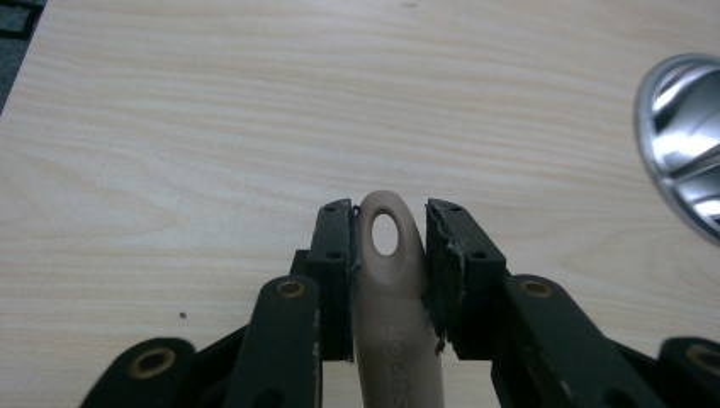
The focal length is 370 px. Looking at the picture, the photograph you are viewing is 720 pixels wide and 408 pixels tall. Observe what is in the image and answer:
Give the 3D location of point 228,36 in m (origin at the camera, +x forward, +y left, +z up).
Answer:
(0.195, 0.070, 0.089)

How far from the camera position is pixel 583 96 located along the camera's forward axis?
0.24m

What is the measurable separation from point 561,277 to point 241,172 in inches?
7.07

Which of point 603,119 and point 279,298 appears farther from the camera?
point 603,119

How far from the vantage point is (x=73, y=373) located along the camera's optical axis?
0.481ft

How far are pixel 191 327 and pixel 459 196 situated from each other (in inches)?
5.76

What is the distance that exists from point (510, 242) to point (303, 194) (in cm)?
11.5

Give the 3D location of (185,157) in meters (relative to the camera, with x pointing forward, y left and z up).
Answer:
(0.176, 0.083, 0.023)

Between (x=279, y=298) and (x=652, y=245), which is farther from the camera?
(x=652, y=245)

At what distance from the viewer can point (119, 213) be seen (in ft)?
0.54

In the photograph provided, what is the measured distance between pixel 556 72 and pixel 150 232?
25.4 centimetres

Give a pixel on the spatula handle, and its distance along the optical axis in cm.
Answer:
[393,281], 9.5 cm

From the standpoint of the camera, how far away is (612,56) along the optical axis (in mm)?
254

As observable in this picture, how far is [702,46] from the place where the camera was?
0.914ft

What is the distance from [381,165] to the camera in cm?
19.7

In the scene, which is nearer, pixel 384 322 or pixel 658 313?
pixel 384 322

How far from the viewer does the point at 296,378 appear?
5.0cm

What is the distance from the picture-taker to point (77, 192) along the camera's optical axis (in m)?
0.16
